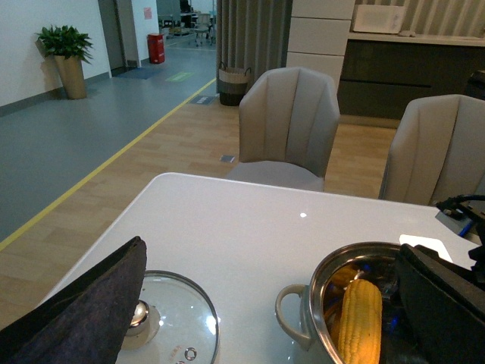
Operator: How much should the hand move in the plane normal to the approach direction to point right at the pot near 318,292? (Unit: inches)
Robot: In the end effector's frame, pointing the fingers straight at the pot near 318,292 calls for a shift of 3.2 inches right and 8.6 inches down.
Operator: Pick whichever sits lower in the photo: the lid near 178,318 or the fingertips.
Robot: In the photo, the lid near 178,318 appears lower than the fingertips.
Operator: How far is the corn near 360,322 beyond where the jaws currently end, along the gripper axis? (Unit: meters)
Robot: Estimated 0.145 meters.
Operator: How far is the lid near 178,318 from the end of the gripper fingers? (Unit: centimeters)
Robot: I estimate 42.0 centimeters.
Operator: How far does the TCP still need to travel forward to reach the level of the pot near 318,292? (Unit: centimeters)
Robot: 17.0 centimeters forward.
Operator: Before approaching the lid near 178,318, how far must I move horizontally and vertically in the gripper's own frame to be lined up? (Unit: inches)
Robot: To center the lid near 178,318 on the tool axis, the gripper moves 4.2 inches left and 13.4 inches down.
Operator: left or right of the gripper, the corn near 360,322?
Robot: Confirmed: right.
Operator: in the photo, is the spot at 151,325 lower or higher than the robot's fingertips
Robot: The spot at 151,325 is lower in the photo.
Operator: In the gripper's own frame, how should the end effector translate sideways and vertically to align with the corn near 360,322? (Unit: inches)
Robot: It's 5.0 inches right and 9.5 inches down in the gripper's frame.
